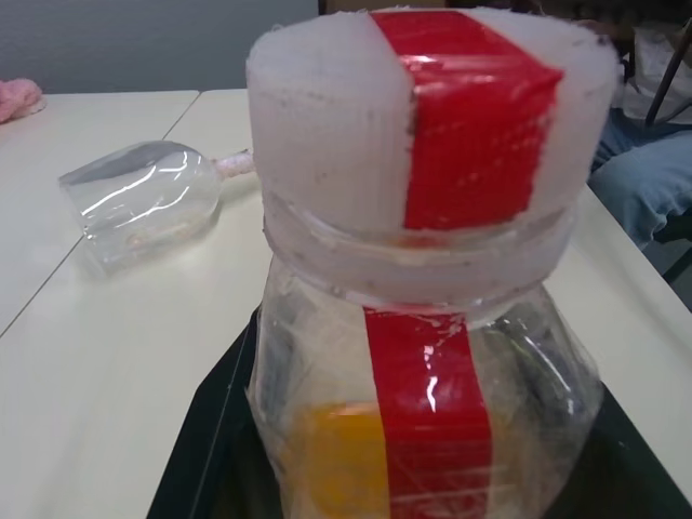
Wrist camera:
the spot at column 446, row 156 observed depth: 9 centimetres
3D dist the spot at column 26, row 95 to the spot at column 0, row 263: 34 centimetres
distance from the spot at column 223, row 226 to the spot at column 446, row 156: 26 centimetres
depth to the spot at column 0, row 263: 30 centimetres
the spot at column 223, row 226 camera distance: 32 centimetres
the spot at column 26, row 95 compared to the spot at column 69, row 361, nearer: The spot at column 69, row 361
nearer to lens (the spot at column 77, row 383 / the spot at column 12, row 282): The spot at column 77, row 383
